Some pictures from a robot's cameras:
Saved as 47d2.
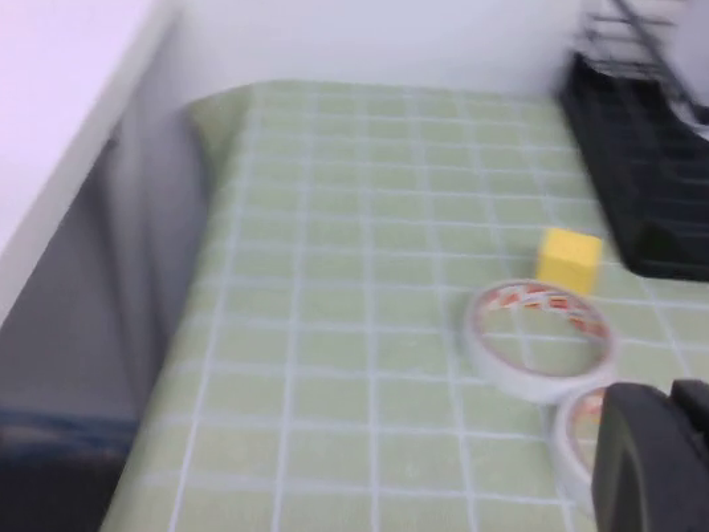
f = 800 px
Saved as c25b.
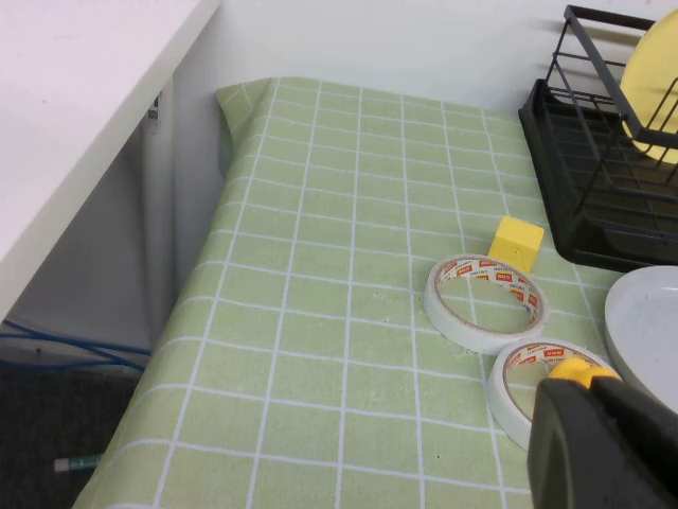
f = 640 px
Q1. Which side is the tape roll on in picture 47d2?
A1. right

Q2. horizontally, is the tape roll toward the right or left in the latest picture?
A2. right

